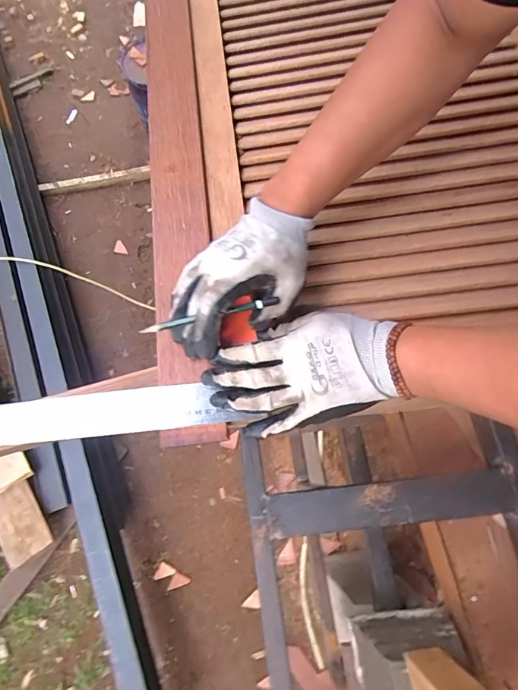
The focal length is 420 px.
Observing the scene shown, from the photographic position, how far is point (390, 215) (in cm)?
49.7

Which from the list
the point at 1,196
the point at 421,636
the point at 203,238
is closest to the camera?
the point at 203,238

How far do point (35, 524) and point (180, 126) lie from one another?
4.844 ft

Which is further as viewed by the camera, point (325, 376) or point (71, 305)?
point (71, 305)

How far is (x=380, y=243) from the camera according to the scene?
487 millimetres

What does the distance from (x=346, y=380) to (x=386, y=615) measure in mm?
768

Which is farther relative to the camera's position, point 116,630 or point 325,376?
point 116,630

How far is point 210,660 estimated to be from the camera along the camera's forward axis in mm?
1548

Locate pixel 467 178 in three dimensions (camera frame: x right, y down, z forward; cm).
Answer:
(23.8, -19.6, 50.9)

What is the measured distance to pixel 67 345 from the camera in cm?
170.7

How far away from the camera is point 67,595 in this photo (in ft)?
5.070

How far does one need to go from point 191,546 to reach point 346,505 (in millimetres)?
1185

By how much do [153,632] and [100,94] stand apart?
8.488 ft

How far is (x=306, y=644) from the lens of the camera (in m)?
1.550

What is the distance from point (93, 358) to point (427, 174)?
157.1 cm

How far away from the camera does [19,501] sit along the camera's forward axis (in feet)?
4.789

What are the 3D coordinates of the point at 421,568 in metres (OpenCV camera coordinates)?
(0.555, 0.773, 1.620)

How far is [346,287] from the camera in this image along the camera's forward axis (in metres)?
0.470

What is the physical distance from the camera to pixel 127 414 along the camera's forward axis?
0.409 m

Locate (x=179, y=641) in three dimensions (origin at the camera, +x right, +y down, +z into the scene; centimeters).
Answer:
(-29.2, 103.9, 154.9)

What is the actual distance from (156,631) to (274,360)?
1579mm

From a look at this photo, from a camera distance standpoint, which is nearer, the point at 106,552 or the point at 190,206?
the point at 190,206

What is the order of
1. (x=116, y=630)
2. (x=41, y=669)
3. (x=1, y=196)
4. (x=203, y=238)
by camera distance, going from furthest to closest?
(x=1, y=196), (x=41, y=669), (x=116, y=630), (x=203, y=238)
